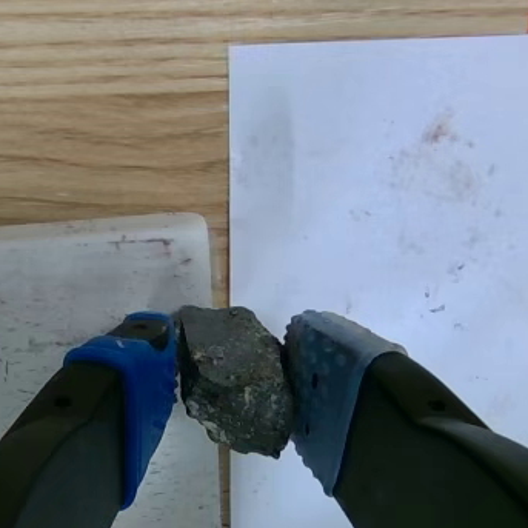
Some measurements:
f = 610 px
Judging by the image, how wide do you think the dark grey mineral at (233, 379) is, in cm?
Around 2.2 centimetres
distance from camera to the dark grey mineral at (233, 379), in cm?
Around 12.1 centimetres
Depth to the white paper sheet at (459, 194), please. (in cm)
Around 12.5 centimetres
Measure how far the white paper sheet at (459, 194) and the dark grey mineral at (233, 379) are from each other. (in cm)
Around 6.1 centimetres
